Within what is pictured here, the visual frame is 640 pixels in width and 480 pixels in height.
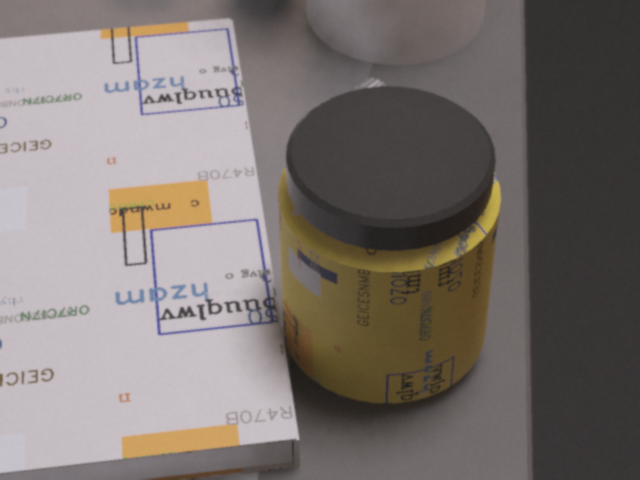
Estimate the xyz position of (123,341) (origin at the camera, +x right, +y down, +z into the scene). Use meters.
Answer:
(-0.074, 0.038, 0.540)

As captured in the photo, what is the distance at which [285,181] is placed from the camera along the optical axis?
1.676 ft

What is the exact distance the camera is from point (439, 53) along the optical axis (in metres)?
0.684

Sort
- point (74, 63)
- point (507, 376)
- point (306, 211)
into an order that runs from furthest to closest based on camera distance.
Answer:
point (74, 63) > point (507, 376) > point (306, 211)

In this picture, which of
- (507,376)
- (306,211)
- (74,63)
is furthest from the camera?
(74,63)

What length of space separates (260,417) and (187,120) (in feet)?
0.548

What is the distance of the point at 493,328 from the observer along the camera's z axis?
0.567 metres

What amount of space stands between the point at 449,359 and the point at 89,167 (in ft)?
0.599

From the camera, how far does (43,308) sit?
1.812ft

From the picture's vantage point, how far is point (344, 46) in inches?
26.99

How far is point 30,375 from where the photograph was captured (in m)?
0.529

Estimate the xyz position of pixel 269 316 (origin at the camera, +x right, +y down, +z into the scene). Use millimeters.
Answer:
(-19, 29, 549)

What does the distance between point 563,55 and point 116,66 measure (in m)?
1.241

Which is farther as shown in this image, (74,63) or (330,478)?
(74,63)

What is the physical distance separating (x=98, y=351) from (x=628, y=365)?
1012mm

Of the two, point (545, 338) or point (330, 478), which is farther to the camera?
point (545, 338)

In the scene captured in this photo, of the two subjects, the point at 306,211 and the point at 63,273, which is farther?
the point at 63,273

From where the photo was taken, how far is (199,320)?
0.547m

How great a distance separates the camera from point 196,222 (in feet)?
1.918

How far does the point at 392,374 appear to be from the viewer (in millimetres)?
521

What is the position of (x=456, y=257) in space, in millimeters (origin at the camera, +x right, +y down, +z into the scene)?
(46, 6, 487)

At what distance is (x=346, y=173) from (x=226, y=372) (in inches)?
3.68
